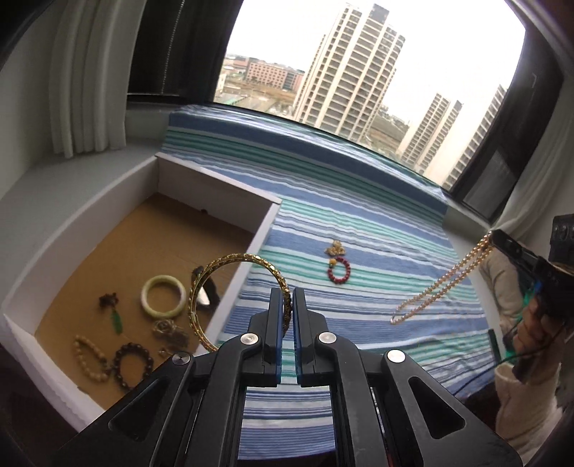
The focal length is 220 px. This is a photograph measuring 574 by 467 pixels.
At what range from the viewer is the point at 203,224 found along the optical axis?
439 millimetres

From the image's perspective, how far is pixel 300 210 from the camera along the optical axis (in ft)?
1.920

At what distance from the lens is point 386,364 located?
6.1cm

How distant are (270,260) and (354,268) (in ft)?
0.665

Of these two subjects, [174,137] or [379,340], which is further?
[174,137]

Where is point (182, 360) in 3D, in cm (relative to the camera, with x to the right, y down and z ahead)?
(-3.7, 4.4, 6.5)

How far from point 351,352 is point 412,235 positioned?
78.1 centimetres

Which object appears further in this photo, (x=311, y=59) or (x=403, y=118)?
(x=403, y=118)

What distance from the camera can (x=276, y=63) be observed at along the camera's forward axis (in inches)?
23.52

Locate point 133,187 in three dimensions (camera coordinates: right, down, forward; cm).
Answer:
(-30.5, -10.1, 36.3)

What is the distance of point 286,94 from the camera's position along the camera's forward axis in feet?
2.238

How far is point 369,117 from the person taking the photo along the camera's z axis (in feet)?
2.423

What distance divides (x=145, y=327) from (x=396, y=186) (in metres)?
0.888

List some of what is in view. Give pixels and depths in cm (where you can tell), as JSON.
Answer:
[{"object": "red bracelet", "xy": [338, 269]}, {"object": "striped cloth", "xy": [377, 230], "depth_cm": 64.7}, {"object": "bead necklace", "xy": [441, 283]}, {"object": "box", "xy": [215, 187], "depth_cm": 41.9}, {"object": "gold bangle", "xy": [229, 283]}]

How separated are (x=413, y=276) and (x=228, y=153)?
676mm

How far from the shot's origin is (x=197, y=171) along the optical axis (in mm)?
404

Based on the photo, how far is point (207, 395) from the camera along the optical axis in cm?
5.0

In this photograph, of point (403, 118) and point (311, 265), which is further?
point (403, 118)
